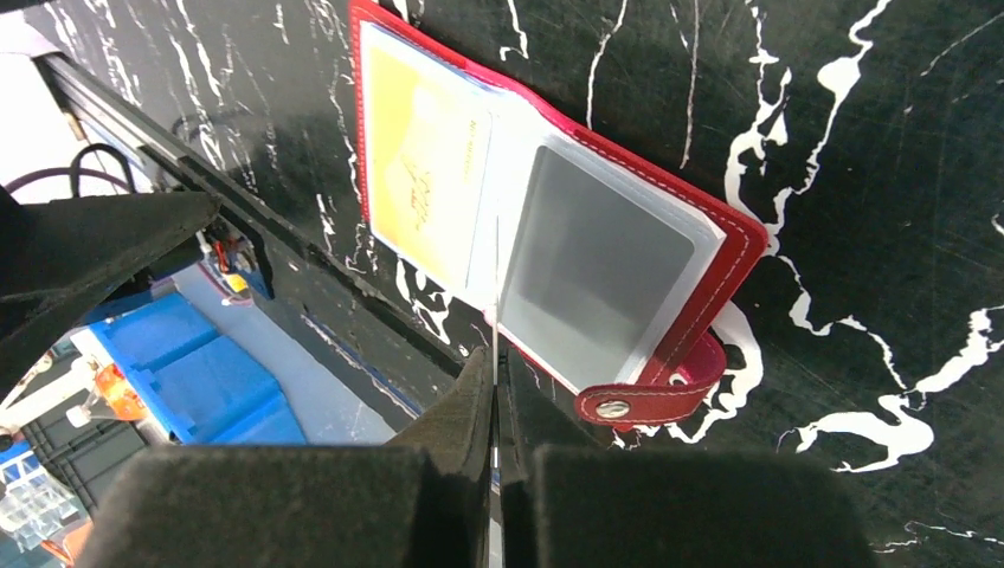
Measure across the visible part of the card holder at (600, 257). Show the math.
Actual size: about 15.3 cm
Opposite edges: (360, 138), (722, 350)
Size in the image = sqrt((722 - 360)^2 + (350 - 138)^2) = 420 px
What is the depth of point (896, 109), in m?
0.098
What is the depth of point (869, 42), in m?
0.096
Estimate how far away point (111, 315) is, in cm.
41.3
